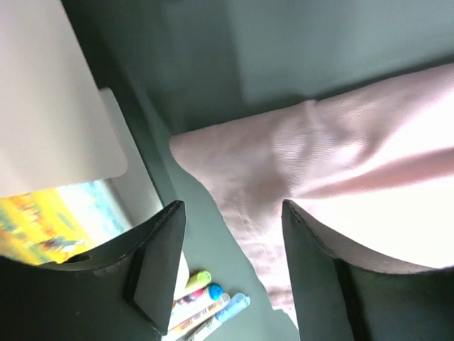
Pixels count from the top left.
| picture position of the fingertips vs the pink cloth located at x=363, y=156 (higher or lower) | Lower |
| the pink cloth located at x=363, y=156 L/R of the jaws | Right |
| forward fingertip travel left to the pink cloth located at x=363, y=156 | 1 centimeter |
